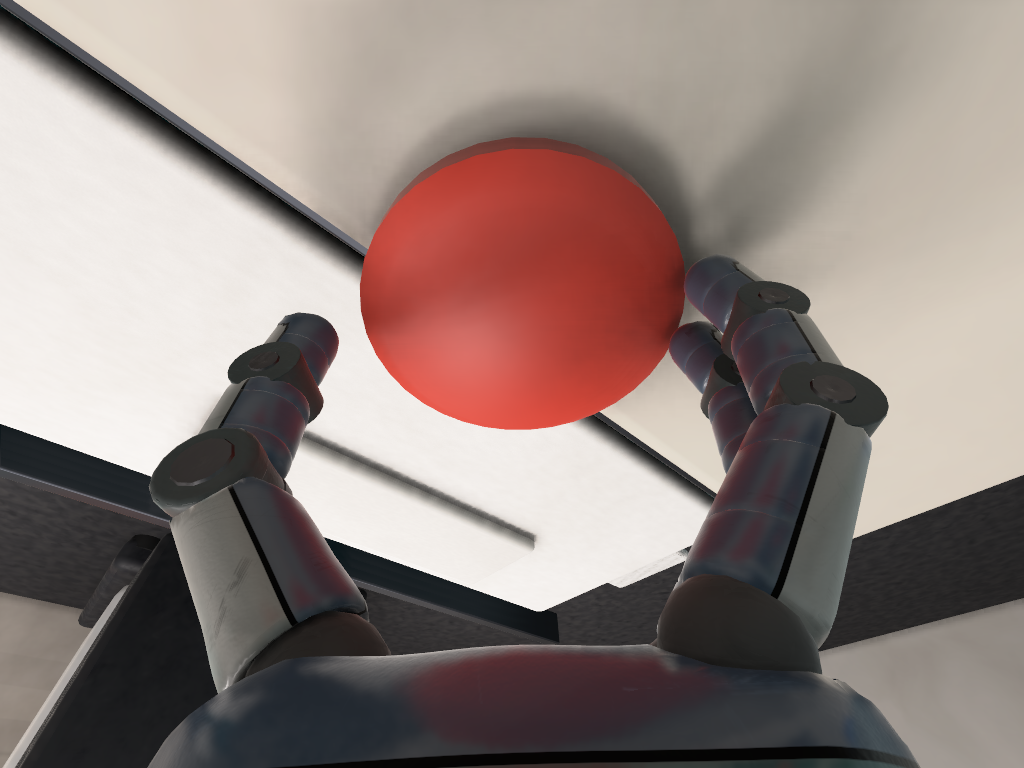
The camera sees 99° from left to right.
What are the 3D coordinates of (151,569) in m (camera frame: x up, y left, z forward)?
(-0.581, 1.129, 1.374)

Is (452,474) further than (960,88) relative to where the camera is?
Yes

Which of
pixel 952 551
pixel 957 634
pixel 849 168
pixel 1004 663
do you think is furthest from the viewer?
pixel 957 634

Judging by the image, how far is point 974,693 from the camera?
2264mm

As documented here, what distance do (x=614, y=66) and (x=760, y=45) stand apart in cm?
3.0

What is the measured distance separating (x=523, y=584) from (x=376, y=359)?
0.67 m

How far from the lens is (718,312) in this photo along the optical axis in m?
0.10

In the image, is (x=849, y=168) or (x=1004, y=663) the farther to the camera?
(x=1004, y=663)

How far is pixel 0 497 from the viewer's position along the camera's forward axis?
1542mm

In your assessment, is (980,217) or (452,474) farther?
(452,474)

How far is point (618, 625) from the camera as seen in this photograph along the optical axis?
8.044 ft

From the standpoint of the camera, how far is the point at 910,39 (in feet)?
0.30

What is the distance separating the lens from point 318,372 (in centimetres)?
10.6

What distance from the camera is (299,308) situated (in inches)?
19.47

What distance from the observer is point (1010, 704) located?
2164 mm

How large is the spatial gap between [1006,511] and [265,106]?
263.6cm

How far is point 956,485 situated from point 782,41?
217mm

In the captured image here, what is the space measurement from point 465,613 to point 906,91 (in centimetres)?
114.8

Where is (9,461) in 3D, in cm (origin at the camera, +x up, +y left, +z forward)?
(-11.7, 75.7, 66.1)

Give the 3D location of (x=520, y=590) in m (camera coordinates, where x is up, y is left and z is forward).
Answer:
(-0.470, -0.019, 0.998)

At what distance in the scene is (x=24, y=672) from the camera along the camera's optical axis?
1950 millimetres

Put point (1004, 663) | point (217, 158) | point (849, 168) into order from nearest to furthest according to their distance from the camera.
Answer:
point (849, 168), point (217, 158), point (1004, 663)

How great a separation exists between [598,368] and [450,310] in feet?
0.15
